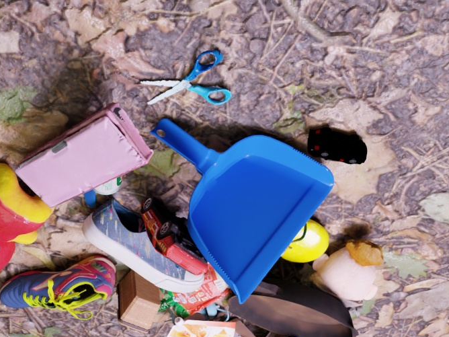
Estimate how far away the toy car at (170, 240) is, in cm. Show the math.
Endpoints: (153, 197), (193, 274)
Physical size ≈ 13.4 cm
Size in pixels = √((193 - 153)² + (274 - 197)²) = 87 px
Focal length ≈ 620 px
Distance from the camera = focal length × physical size / size in pixels = 620 × 13.4 / 87 = 95.5 cm
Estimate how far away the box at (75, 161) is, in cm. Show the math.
Endpoints: (34, 193), (137, 129)
Physical size ≈ 17.4 cm
Size in pixels = √((137 - 34)² + (193 - 129)²) = 121 px
Distance from the camera = focal length × physical size / size in pixels = 620 × 17.4 / 121 = 89.2 cm
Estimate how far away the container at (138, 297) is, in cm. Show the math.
Endpoints: (136, 272), (136, 329)
Physical size ≈ 10.3 cm
Size in pixels = 329 - 272 = 57 px
Distance from the camera = focal length × physical size / size in pixels = 620 × 10.3 / 57 = 112.0 cm
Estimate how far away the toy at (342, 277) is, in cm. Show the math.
Endpoints: (312, 265), (381, 265)
Physical size ≈ 12.1 cm
Size in pixels = 381 - 312 = 69 px
Distance from the camera = focal length × physical size / size in pixels = 620 × 12.1 / 69 = 108.7 cm
